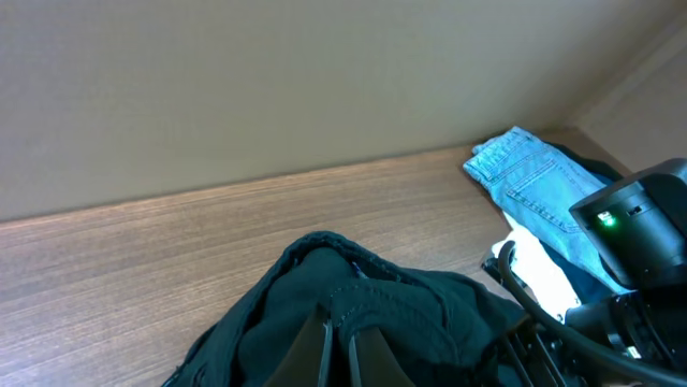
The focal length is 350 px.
Q1. From the camera, how far is point (137, 33)?
A1. 11.9 inches.

Q2. From the camera, how far is point (570, 224)?
A2. 20.8 inches.

Q3. From the camera, how far is point (663, 233)?
A3. 8.0 inches.

